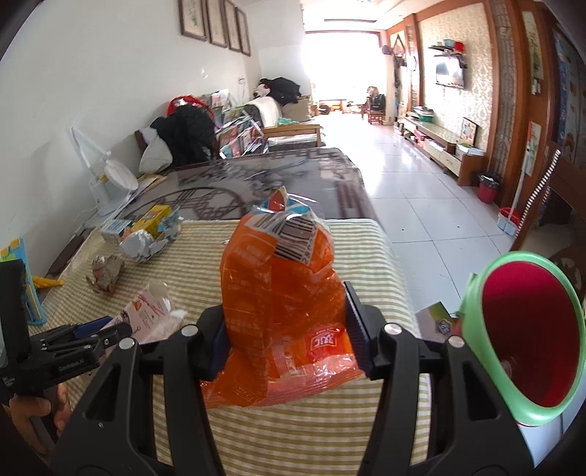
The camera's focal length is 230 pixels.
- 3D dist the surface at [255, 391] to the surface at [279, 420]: 4.9 inches.
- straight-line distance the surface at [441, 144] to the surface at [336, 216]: 105.6 inches.
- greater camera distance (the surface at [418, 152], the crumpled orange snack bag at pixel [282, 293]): The surface at [418, 152].
